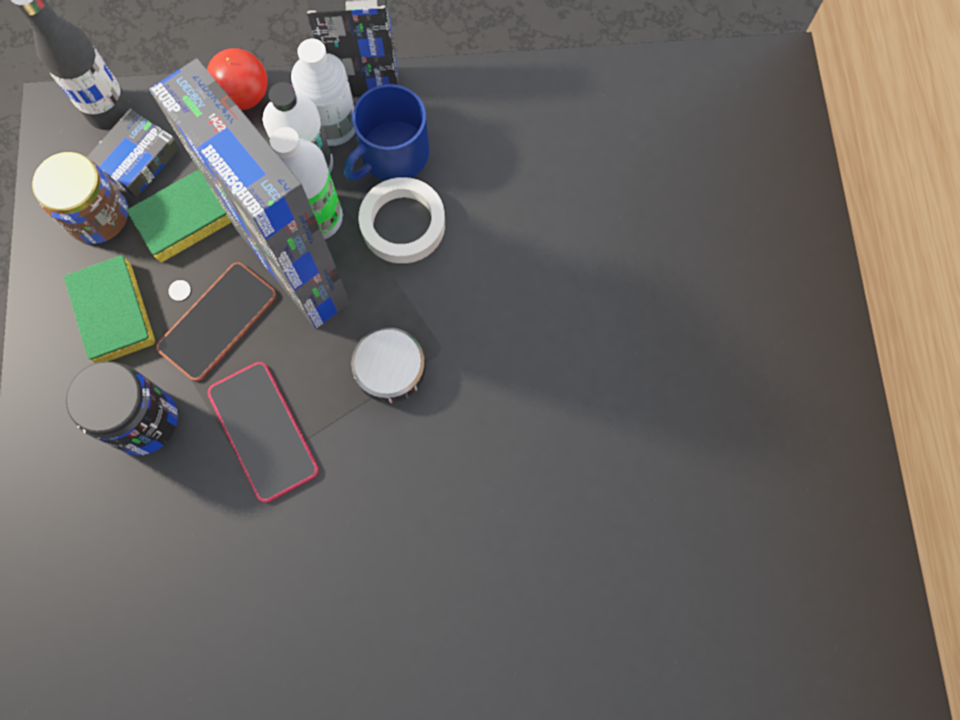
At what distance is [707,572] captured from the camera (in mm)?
1026

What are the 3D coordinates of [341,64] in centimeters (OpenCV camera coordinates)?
(-16.5, -35.2, 108.1)

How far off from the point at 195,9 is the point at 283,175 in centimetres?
157.1

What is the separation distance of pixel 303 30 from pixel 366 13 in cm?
118.8

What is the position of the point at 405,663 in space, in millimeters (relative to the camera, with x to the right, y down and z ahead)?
(-82, 334, 999)

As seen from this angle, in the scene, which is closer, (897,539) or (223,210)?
(897,539)

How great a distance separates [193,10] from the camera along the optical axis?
7.044 ft

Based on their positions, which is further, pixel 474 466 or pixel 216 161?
pixel 474 466

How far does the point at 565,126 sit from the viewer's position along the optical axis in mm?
1184

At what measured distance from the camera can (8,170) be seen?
203.1 cm

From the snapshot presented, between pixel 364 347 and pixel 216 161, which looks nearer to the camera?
pixel 216 161

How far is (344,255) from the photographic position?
1.133 m

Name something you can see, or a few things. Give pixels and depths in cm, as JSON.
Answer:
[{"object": "sponge", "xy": [178, 216], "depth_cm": 111.7}]

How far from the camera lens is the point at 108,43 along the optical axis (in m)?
2.122

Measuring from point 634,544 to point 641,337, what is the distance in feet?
0.815

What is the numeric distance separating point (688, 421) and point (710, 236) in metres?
0.241

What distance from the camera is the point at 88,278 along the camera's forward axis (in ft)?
3.595

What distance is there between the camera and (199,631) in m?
1.009
